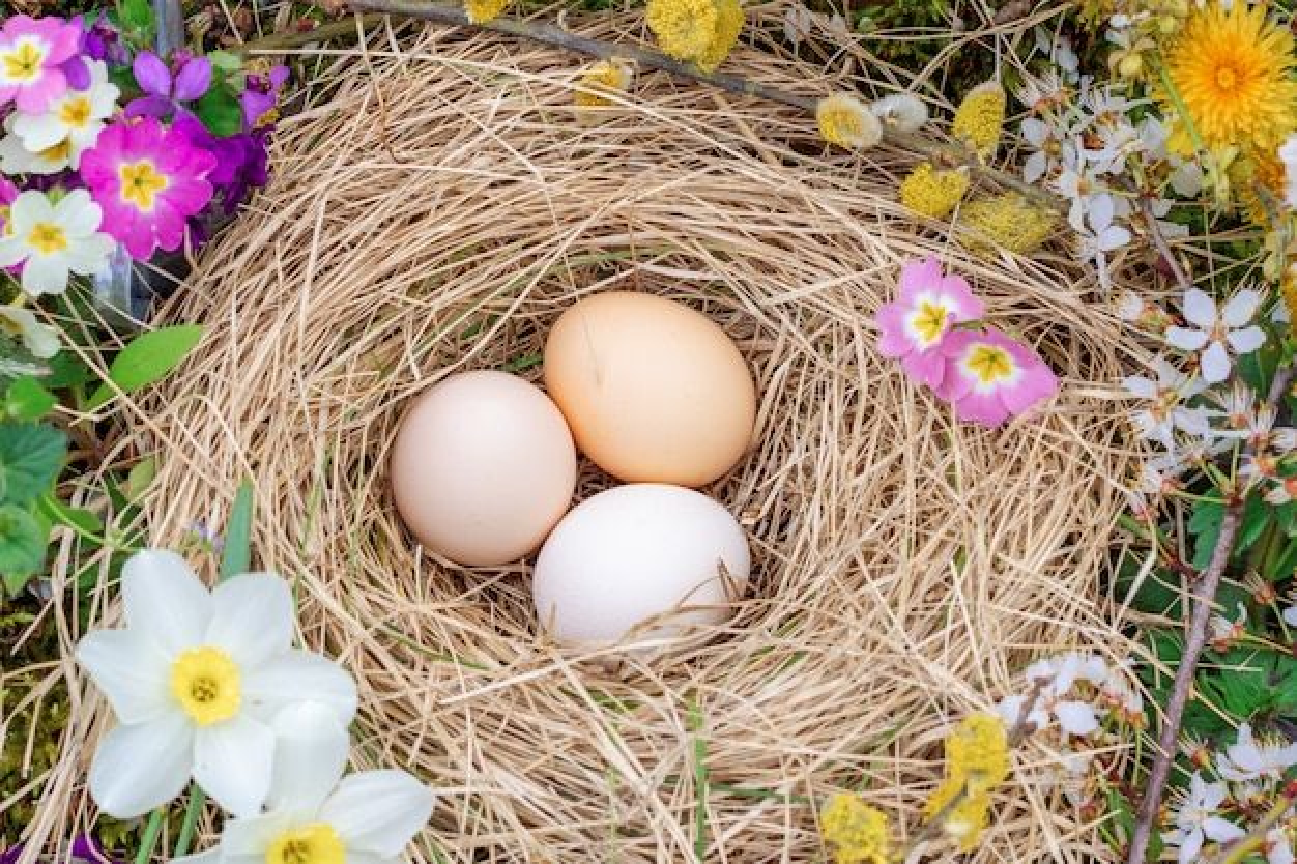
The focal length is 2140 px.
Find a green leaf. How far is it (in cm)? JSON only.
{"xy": [146, 361], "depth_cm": 53.2}
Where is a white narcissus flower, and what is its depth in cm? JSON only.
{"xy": [199, 686], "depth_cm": 48.7}
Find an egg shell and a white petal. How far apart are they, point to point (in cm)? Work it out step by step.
Egg shell: pixel (639, 564), depth ≈ 55.6 cm
White petal: pixel (378, 811), depth ≈ 48.6 cm
Difference in the image plane ≈ 7.9 cm
Depth difference = 55.6 - 48.6 = 7.0 cm
Distance = √(difference in the image plane² + depth difference²) = √(7.9² + 7.0²) = 10.6 cm
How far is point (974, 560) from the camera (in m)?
0.54
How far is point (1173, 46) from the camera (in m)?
0.51
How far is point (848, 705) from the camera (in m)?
0.53
